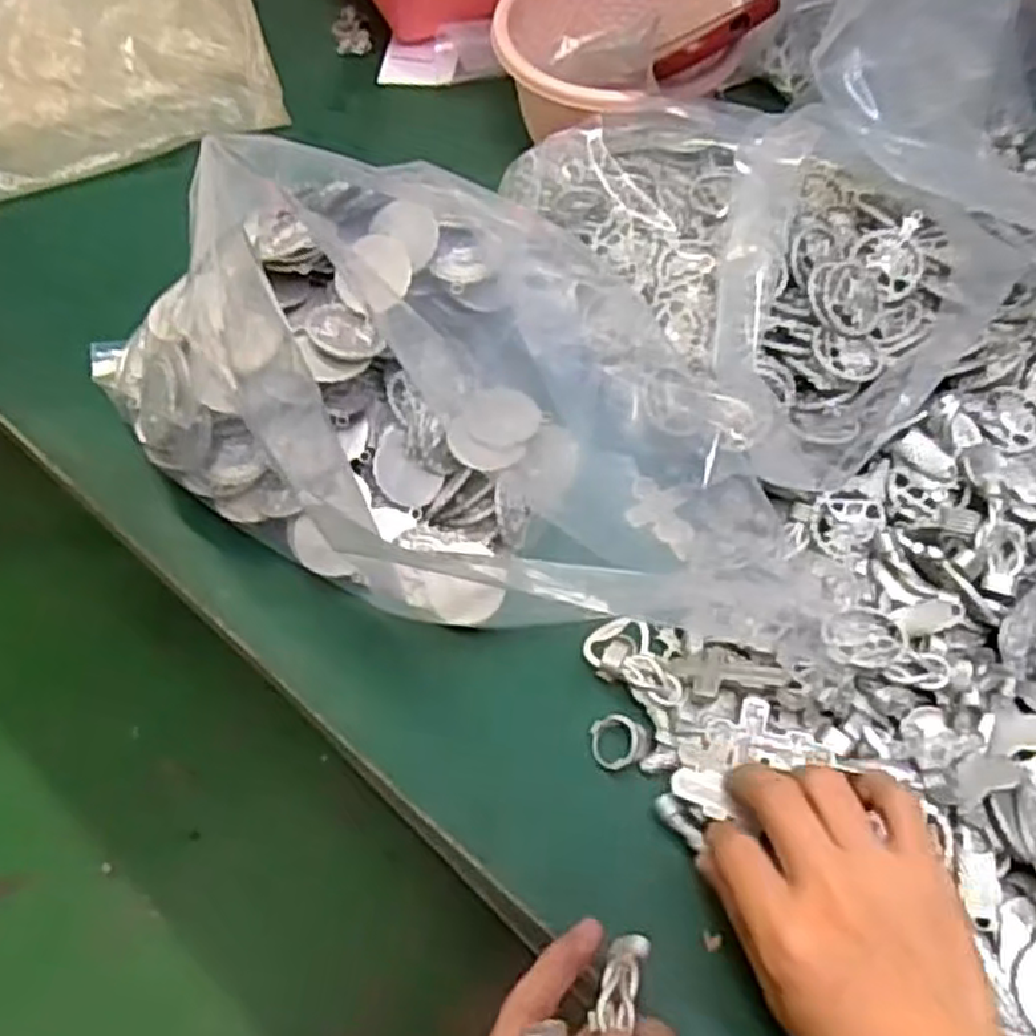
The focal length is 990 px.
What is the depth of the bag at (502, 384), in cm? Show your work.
Endpoints: (176, 278), (814, 613)
Real size ≈ 33.7 cm
Size in the image = √((814 - 176)² + (613 - 278)²) = 721 px
Depth = focal length × real size / size in the image = 990 × 33.7 / 721 = 46.3 cm
